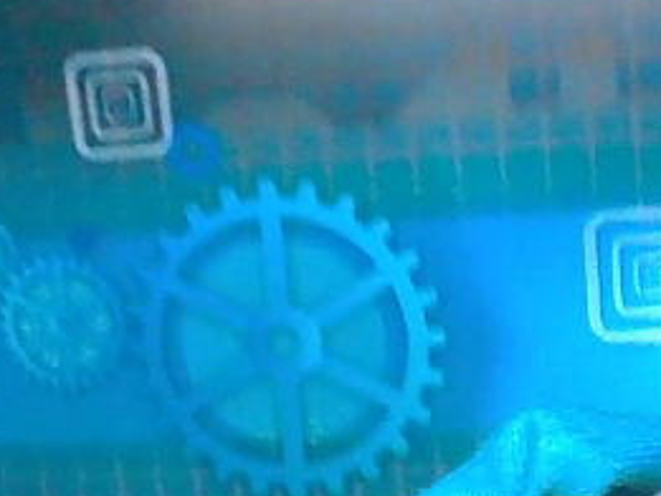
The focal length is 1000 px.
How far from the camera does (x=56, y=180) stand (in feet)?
3.04

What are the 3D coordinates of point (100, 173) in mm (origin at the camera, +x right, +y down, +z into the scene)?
(-197, -67, 914)

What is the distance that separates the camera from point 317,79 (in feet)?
2.77

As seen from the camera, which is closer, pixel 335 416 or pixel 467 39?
pixel 467 39

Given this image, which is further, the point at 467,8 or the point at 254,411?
the point at 254,411

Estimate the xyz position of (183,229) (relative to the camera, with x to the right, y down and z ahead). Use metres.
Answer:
(-0.124, -0.018, 0.904)

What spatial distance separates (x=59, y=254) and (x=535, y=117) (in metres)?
0.44

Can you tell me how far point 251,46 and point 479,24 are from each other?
0.20m

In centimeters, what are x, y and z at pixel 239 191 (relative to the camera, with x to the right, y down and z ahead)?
(-7.5, -5.0, 88.3)

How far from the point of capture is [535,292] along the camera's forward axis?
0.82 meters

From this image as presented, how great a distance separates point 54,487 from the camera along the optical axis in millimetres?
985

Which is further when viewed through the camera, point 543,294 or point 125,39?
point 125,39

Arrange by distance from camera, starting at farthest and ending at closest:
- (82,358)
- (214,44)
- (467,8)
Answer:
1. (82,358)
2. (214,44)
3. (467,8)

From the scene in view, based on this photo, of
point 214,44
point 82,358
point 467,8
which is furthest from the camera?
point 82,358

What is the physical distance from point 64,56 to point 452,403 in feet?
1.47

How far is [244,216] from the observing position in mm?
887

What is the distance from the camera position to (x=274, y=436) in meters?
0.92

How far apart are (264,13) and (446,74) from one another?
16.3 cm

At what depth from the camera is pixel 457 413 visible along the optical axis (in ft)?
2.84

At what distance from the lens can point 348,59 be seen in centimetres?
83.5

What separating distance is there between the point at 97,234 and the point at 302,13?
270mm

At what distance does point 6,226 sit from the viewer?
3.108 ft

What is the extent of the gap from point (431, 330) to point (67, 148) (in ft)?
1.17
